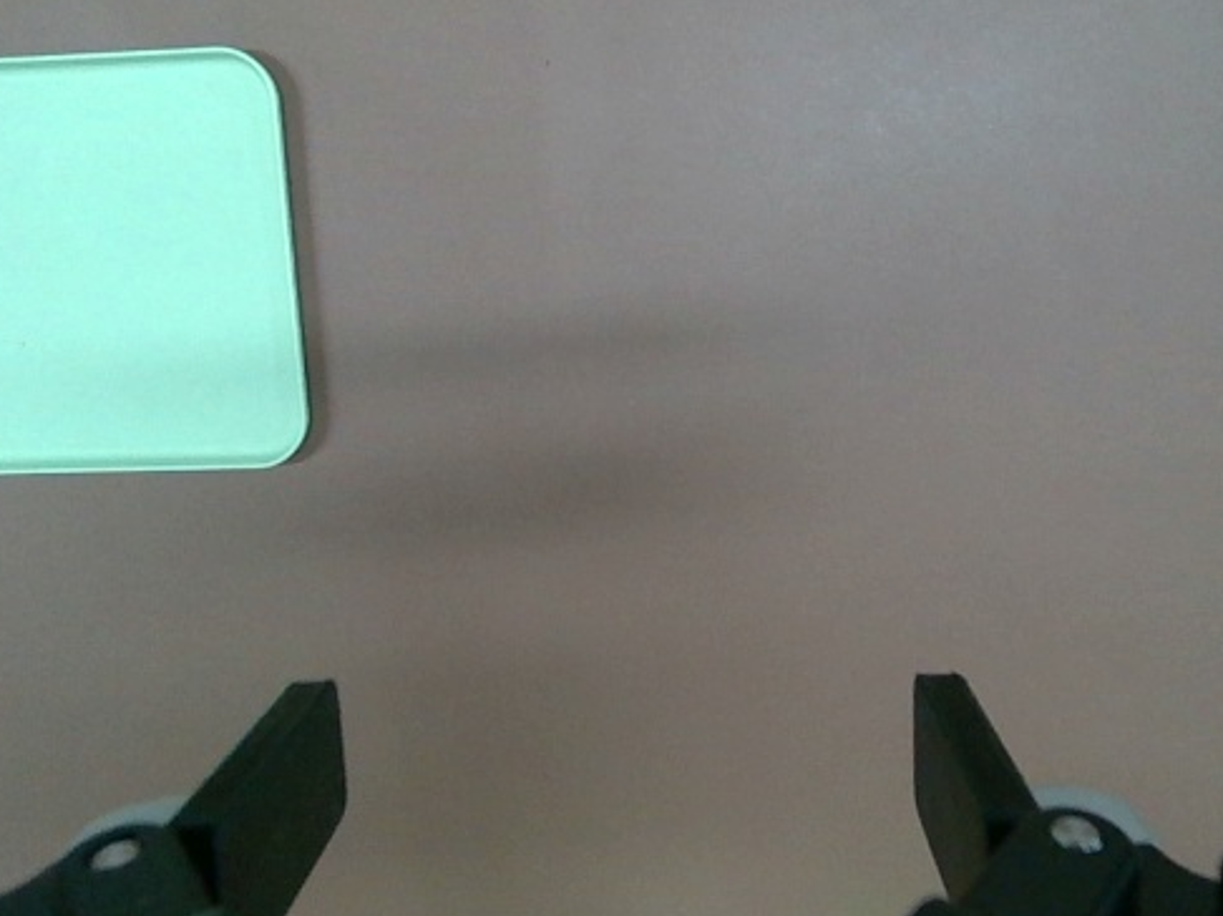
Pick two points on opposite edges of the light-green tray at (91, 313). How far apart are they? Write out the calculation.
Real size ≈ 26.6 cm
Edge pixels: (85, 56), (95, 469)
Apparent size = √((95 - 85)² + (469 - 56)²) = 413 px
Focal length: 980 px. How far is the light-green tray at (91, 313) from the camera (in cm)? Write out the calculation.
Distance = focal length × real size / apparent size = 980 × 26.6 / 413 = 63.1 cm
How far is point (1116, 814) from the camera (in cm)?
64.1
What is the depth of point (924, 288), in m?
0.598
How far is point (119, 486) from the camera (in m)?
0.646
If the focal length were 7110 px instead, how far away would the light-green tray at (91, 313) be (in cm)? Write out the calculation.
Distance = focal length × real size / apparent size = 7110 × 26.6 / 413 = 457.9 cm
